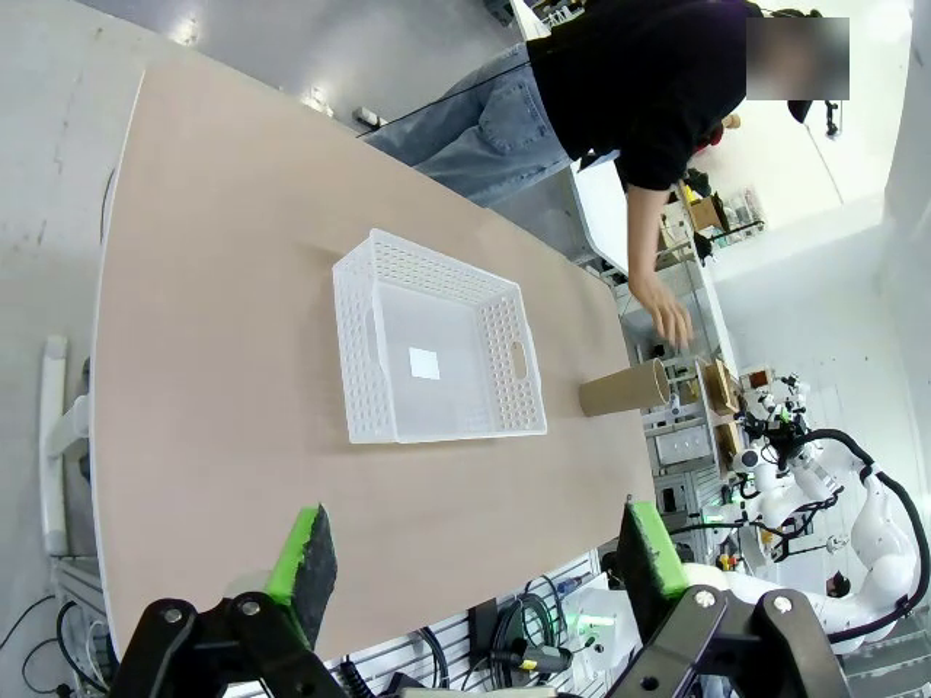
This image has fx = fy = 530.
Query: So how long's the tan cup?
Result: Around 16.9 centimeters
Query: Could you tell me the width of the tan cup?
Result: Around 7.0 centimeters
Query: Please report the distance between the lens and the tan cup.
Result: Around 91.7 centimeters
